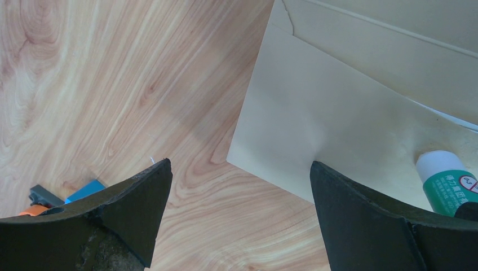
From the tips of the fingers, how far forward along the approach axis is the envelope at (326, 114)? Along where the gripper points, the separation between its tips and the envelope at (326, 114) is 1.4 centimeters.
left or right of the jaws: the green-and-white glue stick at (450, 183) For alignment with the green-and-white glue stick at (450, 183), the direction of travel is right.
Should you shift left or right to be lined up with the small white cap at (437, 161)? With respect to the fingers, the small white cap at (437, 161) is located on the right.
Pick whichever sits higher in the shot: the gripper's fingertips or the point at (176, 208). In the shot, the gripper's fingertips appear higher than the point at (176, 208).
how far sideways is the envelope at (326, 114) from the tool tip Seen from the wrist camera, the envelope at (326, 114) is offset from the fingertips by 4.7 centimeters right.
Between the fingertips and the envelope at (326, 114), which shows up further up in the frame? In the frame, the envelope at (326, 114) appears further up.
